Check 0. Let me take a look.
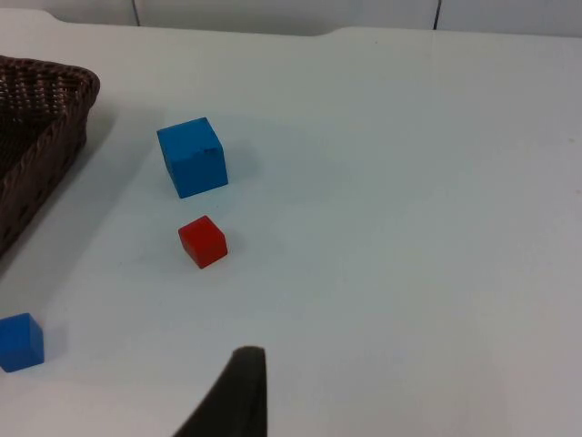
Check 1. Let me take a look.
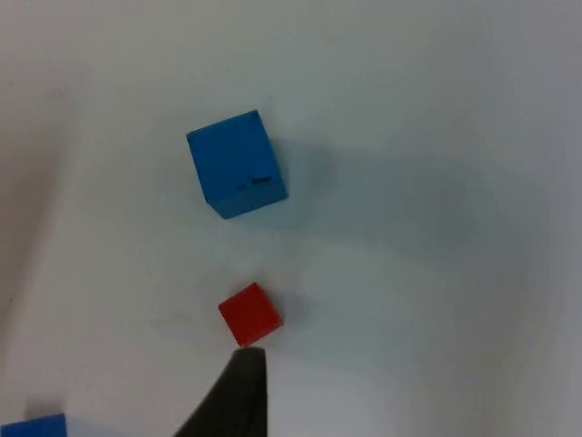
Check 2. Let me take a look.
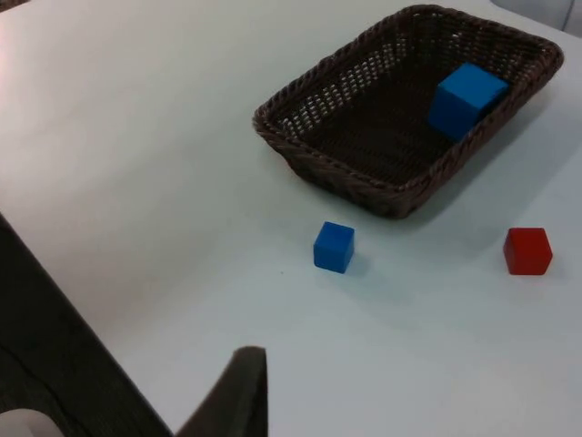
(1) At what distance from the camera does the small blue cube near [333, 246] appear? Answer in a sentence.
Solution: From the lens, the small blue cube near [333, 246] is about 46.1 cm away.
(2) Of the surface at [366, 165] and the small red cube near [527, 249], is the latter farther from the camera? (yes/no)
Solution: No
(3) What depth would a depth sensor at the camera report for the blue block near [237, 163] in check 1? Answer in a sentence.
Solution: The scene depth at the blue block near [237, 163] in check 1 is 35.3 cm.
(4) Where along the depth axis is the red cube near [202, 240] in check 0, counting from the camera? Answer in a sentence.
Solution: The red cube near [202, 240] in check 0 is at a depth of 46.4 cm.
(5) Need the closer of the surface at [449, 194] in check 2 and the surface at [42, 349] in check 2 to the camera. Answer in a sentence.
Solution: Depth-wise, of the surface at [449, 194] in check 2 and the surface at [42, 349] in check 2, the nearer is the surface at [449, 194] in check 2.
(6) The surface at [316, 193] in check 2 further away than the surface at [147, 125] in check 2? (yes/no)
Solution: No
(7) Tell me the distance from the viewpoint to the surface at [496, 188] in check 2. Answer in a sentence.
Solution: The range from the camera to the surface at [496, 188] in check 2 is 53.8 cm.
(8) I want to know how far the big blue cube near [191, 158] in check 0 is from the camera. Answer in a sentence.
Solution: The big blue cube near [191, 158] in check 0 lies at roughly 49.8 cm from the camera.
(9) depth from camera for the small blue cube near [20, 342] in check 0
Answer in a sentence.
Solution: The camera is separated from the small blue cube near [20, 342] in check 0 by 40.2 cm.
